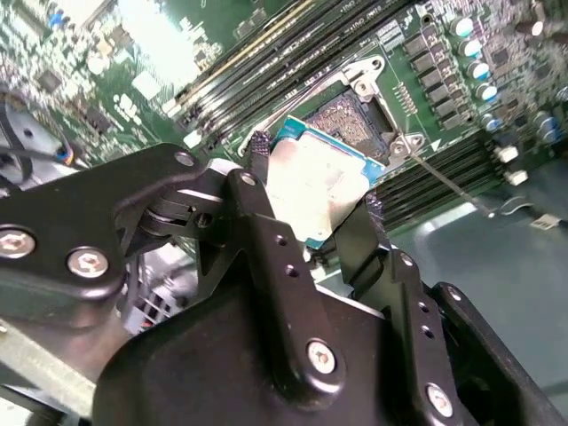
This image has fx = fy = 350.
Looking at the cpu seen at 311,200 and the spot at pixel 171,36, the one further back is the spot at pixel 171,36.
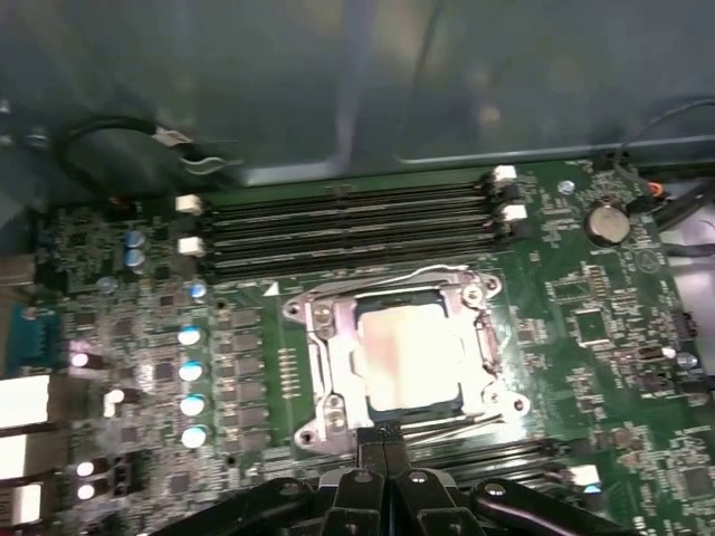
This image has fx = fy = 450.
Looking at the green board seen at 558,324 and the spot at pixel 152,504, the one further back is the green board seen at 558,324.
